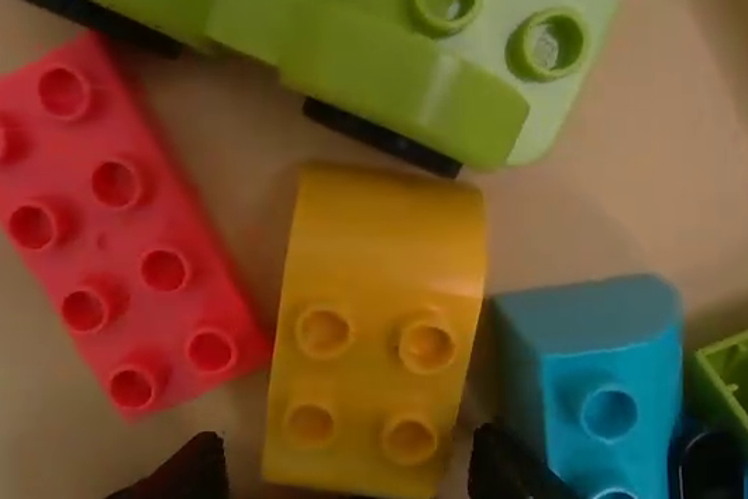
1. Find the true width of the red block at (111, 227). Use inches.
1.3 in
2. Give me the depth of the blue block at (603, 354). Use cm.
8.5 cm
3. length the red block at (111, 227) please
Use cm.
6.3 cm
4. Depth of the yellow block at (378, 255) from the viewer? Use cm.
8.6 cm
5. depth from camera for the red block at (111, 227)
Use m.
0.095 m
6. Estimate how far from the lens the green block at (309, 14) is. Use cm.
7.5 cm
